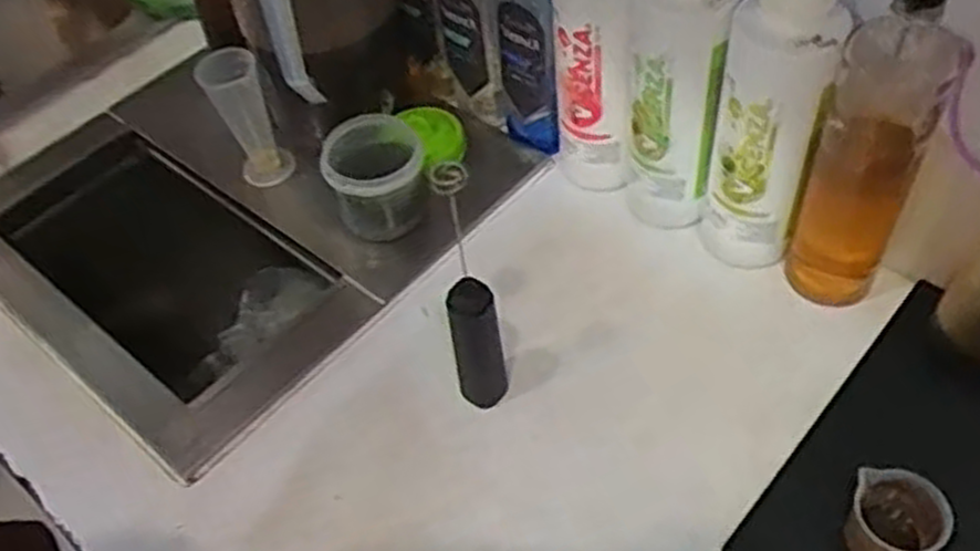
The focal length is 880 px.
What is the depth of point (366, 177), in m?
0.762
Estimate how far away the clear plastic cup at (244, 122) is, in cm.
82.8
